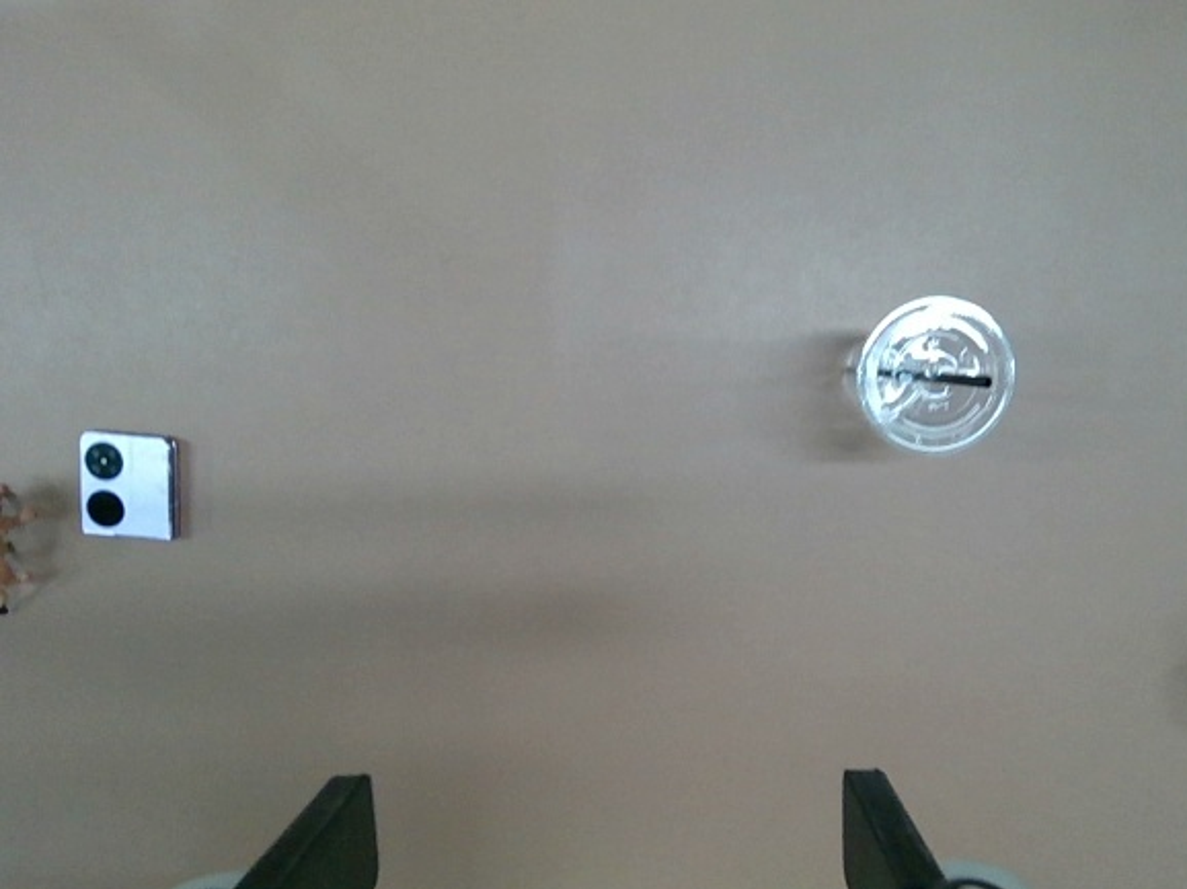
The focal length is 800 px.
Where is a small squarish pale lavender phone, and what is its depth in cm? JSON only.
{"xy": [130, 471], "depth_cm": 64.9}
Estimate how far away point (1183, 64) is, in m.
0.587
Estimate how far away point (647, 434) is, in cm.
64.5
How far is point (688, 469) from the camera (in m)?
0.648
